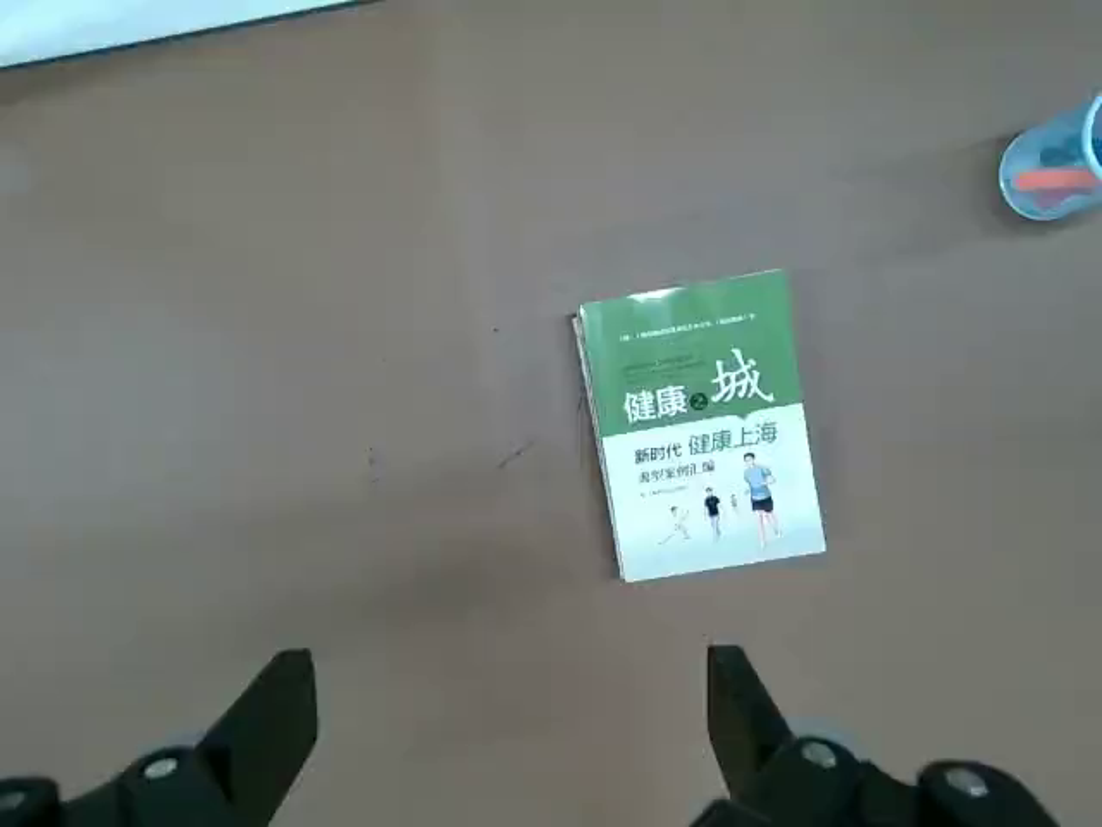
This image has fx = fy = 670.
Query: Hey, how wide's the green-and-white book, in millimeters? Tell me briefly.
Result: Just about 176 mm.
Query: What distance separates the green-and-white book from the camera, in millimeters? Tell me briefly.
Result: It's about 561 mm away.
